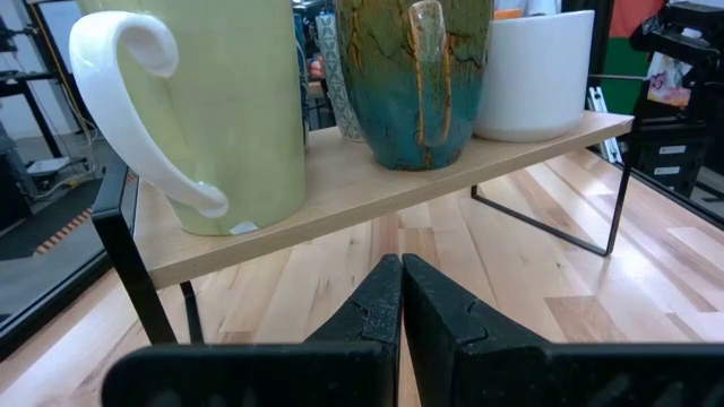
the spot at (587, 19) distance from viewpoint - 25.5 centimetres
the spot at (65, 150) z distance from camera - 348.8 centimetres
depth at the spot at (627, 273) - 36.5 centimetres
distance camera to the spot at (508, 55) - 26.0 centimetres
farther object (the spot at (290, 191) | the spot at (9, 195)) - the spot at (9, 195)
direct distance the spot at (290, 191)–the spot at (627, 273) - 35.3 centimetres
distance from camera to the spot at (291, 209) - 21.1 centimetres
